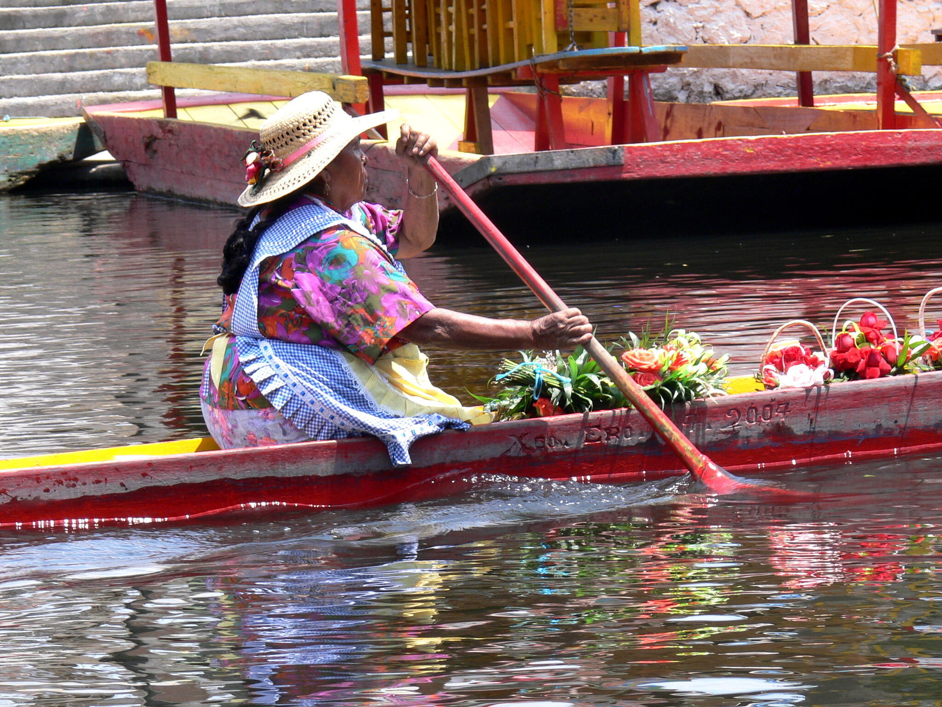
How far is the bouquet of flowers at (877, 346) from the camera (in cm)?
924.2
